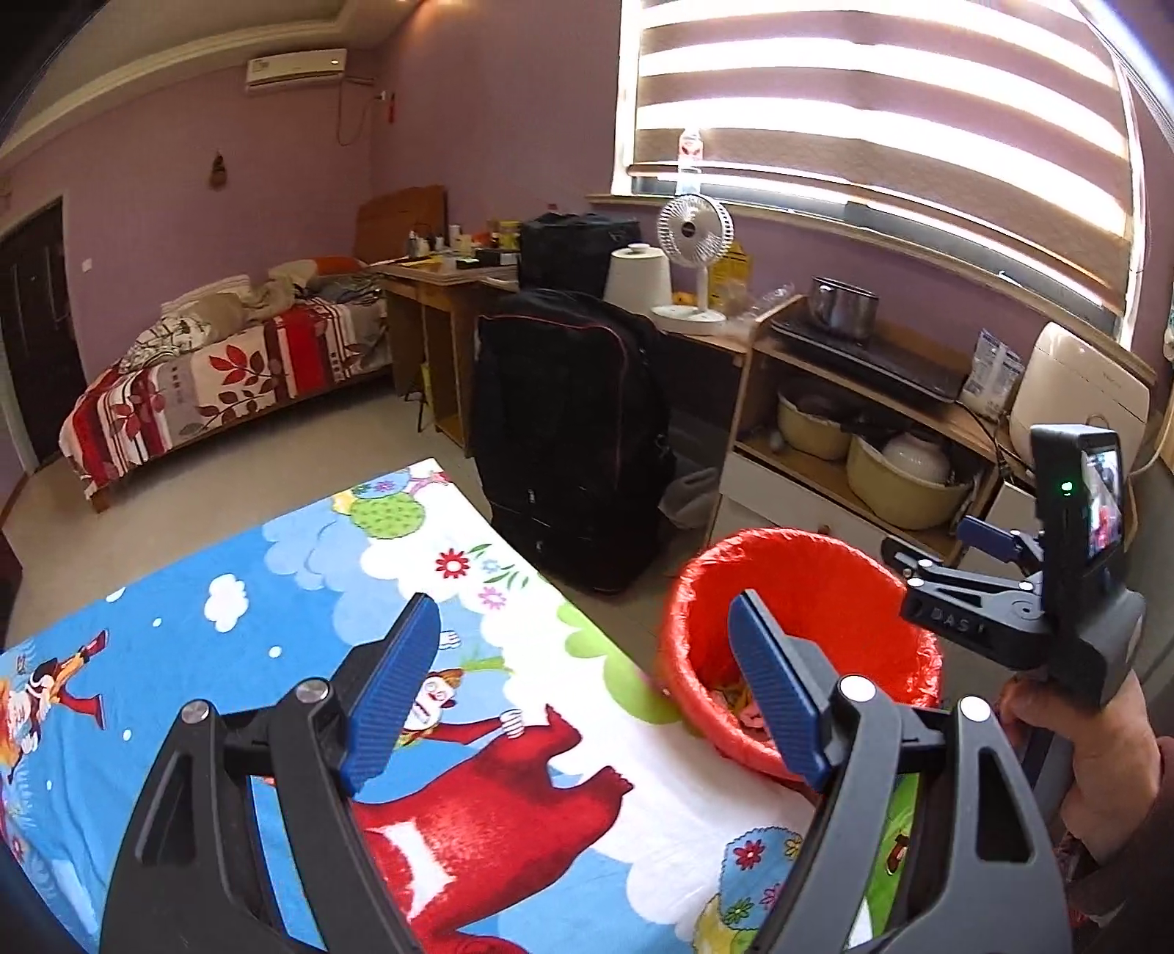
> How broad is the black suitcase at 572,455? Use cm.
Approx. 48.1cm
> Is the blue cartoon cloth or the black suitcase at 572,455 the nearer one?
The blue cartoon cloth
